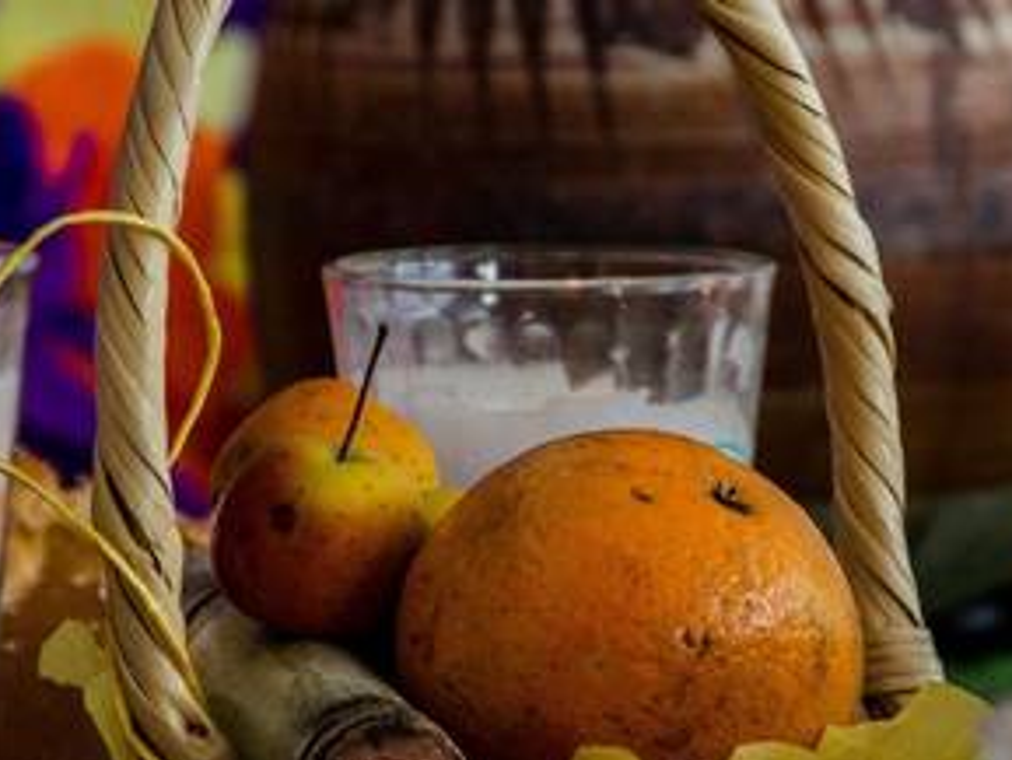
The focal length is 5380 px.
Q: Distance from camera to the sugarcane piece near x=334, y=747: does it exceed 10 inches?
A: yes
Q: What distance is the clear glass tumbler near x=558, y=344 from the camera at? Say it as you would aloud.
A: thirty-nine inches
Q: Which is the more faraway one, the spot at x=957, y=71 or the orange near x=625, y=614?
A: the spot at x=957, y=71
